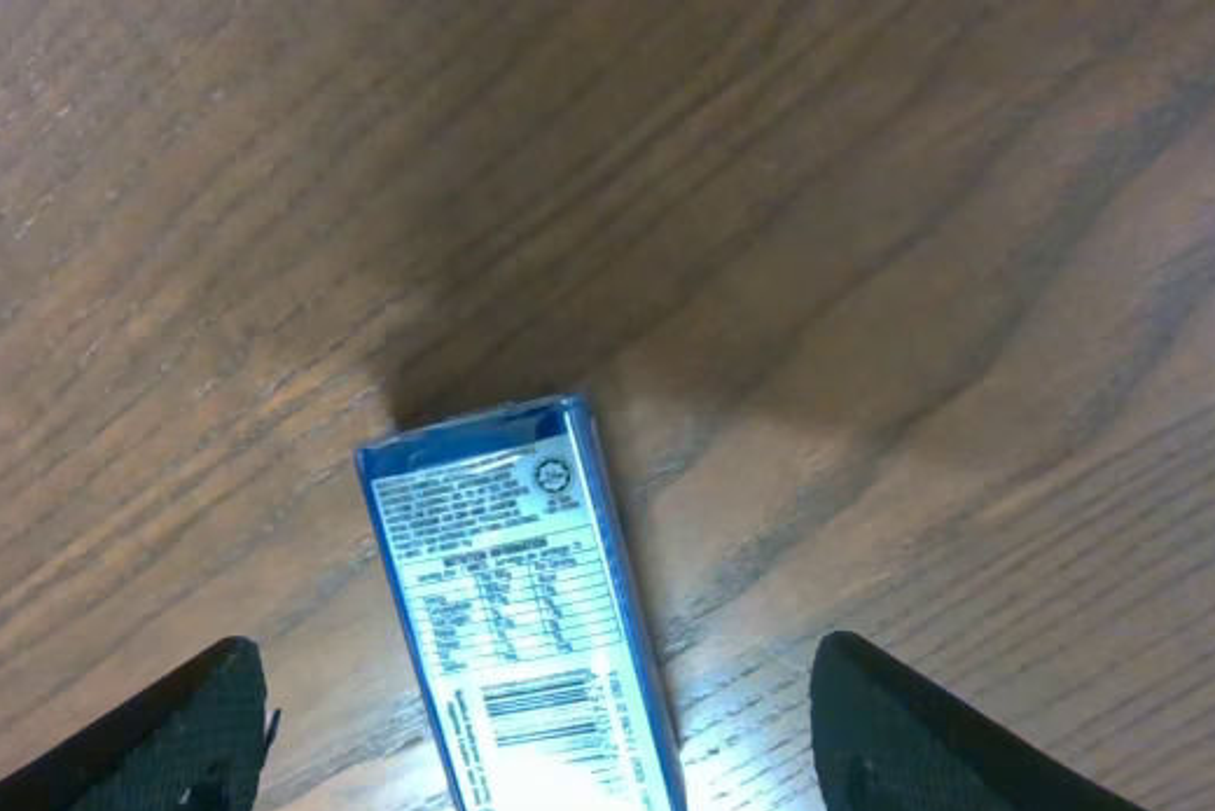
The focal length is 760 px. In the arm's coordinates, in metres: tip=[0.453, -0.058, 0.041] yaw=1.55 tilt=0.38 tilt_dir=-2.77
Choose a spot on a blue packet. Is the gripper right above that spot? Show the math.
Blue packet: pixel (484, 482)
Where the gripper would land: (553, 621)
Error right in the picture ≈ -0.010 m
Error up in the picture ≈ 0.022 m
Picture right, in the arm's axes = (cos(yaw), sin(yaw)) = (cos(1.55), sin(1.55)) = (0.021, 1.000)
Picture up, in the arm's axes = (-sin(yaw), cos(yaw)) = (-1.000, 0.021)
Move = error right × picture right + error up × picture up = -0.010 × (0.021, 1.000) + 0.022 × (-1.000, 0.021) = (-0.022, -0.010) m
New position = tip + move = (0.453, -0.058) + (-0.022, -0.010) = (0.431, -0.068) m
Distance to move = √((-0.022)² + (-0.010)²) = 0.024 m
Lined up (within 0.02 m)? 0.024 ≥ 0.02, so no
